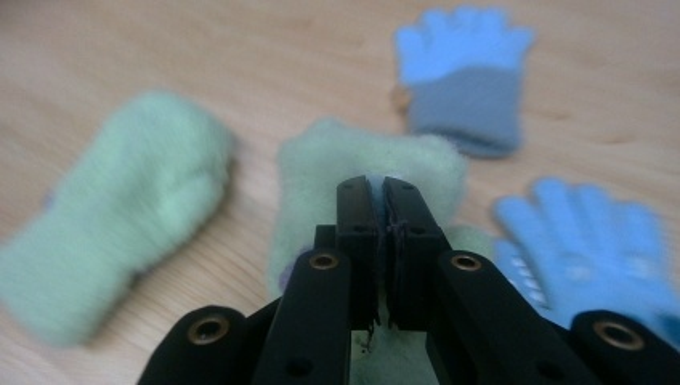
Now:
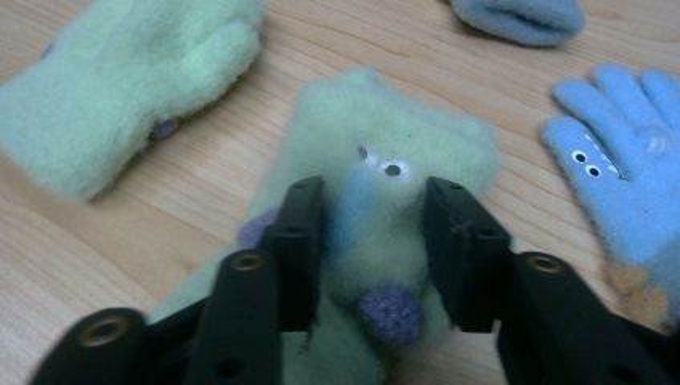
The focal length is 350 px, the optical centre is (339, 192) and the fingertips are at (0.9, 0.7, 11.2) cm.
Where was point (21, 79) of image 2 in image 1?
[24, 235]
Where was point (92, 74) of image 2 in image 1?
[82, 231]
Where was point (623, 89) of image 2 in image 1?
[556, 206]
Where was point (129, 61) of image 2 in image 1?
[113, 218]
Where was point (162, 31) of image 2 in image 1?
[141, 186]
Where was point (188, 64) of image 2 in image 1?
[163, 214]
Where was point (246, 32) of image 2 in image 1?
[209, 184]
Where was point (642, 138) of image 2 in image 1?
[561, 265]
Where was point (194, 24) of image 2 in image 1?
[168, 175]
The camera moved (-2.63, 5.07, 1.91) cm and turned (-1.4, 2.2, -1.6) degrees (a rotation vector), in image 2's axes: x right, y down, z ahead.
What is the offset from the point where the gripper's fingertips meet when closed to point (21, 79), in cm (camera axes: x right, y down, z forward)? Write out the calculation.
In image 1: (24, 235)
Lens distortion: small
With the camera's turn undone = (24, 235) rotated by (1.4, -2.2, 1.6) degrees = (-1, 218)
Disparity in y = 218 − 79 = 139 px
Pixels from centre = 218 − 192 = 26 px
Depth = (focal length × move down − pixels from centre × move ahead) ÷ disparity = (350 × 5.07 − 26 × 1.91) ÷ 139 = (1774.5 − 49.66) ÷ 139 = 1724.84 ÷ 139 = 12.4 cm
Right of the camera = (x − centre x) × depth ÷ focal length = (21 − 339) × 12.4 ÷ 350 = -11.3 cm
Down from the camera = (y − centre y) × depth ÷ focal length = (79 − 192) × 12.4 ÷ 350 = -4.0 cm
From the fingertips = (right, down, depth) − fingertips = (-11.3, -4.0, 12.4) − (0.9, 0.7, 11.2) = (-12.2, -4.7, 1.2) cm
Would closing now pinch that exact spot? no
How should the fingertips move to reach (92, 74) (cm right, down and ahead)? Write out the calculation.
In image 1: (82, 231)
Lens distortion: small
With the camera's turn undone = (82, 231) rotated by (1.4, -2.2, 1.6) degrees = (60, 216)
Disparity in y = 216 − 74 = 142 px
Pixels from centre = 216 − 192 = 24 px
Depth = (focal length × move down − pixels from centre × move ahead) ÷ disparity = (350 × 5.07 − 24 × 1.91) ÷ 142 = (1774.5 − 45.84) ÷ 142 = 1728.66 ÷ 142 = 12.2 cm
Right of the camera = (x − centre x) × depth ÷ focal length = (92 − 339) × 12.2 ÷ 350 = -8.6 cm
Down from the camera = (y − centre y) × depth ÷ focal length = (74 − 192) × 12.2 ÷ 350 = -4.1 cm
From the fingertips = (right, down, depth) − fingertips = (-8.6, -4.1, 12.2) − (0.9, 0.7, 11.2) = (-9.5, -4.8, 1.0) cm
Would closing now pinch that exact spot? no
